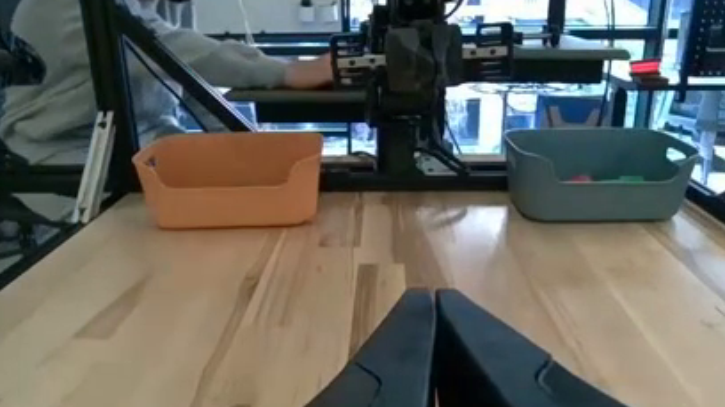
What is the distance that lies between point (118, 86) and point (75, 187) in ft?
0.52

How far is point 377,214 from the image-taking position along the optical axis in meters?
0.69

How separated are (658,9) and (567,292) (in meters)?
3.41

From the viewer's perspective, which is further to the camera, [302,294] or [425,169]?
[425,169]

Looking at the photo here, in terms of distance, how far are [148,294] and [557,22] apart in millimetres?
1271

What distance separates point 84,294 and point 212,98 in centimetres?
33.1

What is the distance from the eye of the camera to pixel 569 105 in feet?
10.97

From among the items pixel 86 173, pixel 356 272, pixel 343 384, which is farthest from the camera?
pixel 86 173

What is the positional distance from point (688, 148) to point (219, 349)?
0.56 meters

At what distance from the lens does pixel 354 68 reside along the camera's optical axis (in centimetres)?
58.9

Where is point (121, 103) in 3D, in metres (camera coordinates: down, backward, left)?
(-0.125, -0.737, 0.301)

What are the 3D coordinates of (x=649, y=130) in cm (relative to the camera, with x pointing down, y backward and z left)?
(-9.2, -71.6, -36.2)

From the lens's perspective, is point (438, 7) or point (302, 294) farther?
point (438, 7)

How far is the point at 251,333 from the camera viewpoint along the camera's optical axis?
44.4cm

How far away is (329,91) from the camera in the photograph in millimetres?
1144

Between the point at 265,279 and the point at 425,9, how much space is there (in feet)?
1.03

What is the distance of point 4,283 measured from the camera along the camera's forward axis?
0.53 meters

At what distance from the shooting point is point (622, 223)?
2.094 feet

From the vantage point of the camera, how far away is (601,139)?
0.73 m

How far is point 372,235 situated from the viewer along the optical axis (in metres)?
0.62

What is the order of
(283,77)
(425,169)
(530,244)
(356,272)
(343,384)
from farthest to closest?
(283,77) → (425,169) → (530,244) → (356,272) → (343,384)

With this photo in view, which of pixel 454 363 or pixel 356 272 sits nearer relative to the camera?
pixel 454 363

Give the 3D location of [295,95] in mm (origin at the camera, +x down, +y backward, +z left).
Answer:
(-211, -1140, 128)
